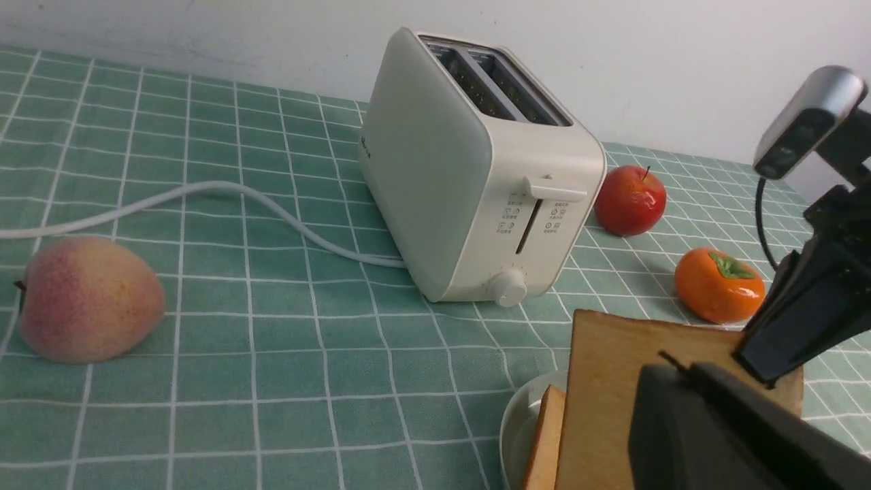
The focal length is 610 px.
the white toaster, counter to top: 0.168 m
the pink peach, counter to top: 0.071 m
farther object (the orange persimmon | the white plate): the orange persimmon
